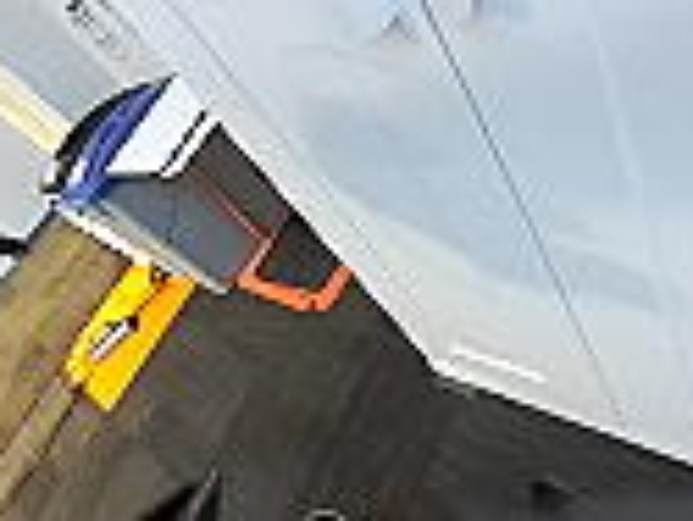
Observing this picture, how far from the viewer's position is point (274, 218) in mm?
1797

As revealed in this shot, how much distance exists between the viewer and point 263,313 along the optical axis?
164.5 cm

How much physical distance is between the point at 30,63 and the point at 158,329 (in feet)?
3.59

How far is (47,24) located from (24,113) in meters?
0.49

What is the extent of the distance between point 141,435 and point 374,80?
61.31 inches

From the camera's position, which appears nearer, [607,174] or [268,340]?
[607,174]

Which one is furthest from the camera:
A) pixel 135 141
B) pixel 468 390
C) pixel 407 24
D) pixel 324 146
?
pixel 135 141

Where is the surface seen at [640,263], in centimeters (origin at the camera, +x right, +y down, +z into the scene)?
(28.3, 0.3, 49.8)

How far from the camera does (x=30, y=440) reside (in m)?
1.92

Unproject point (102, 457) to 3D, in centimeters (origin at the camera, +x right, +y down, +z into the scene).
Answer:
(-86.5, 70.0, 162.5)

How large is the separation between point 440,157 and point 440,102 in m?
0.08

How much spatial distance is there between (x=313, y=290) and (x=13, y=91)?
1.48 m

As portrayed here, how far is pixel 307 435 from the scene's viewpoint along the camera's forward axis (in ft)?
4.20

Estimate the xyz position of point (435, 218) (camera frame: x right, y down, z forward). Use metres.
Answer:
(0.110, -0.053, 0.622)

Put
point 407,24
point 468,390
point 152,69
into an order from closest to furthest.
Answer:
point 407,24
point 468,390
point 152,69

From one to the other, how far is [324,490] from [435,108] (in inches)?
39.68

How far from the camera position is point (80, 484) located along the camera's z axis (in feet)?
5.24

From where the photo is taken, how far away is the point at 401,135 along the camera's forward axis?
20.16 inches

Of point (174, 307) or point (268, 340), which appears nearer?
point (268, 340)

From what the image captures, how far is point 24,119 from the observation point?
1946 mm

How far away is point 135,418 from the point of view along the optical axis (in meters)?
1.66

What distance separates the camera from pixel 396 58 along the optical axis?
42.2 cm

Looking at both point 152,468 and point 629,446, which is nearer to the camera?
point 629,446
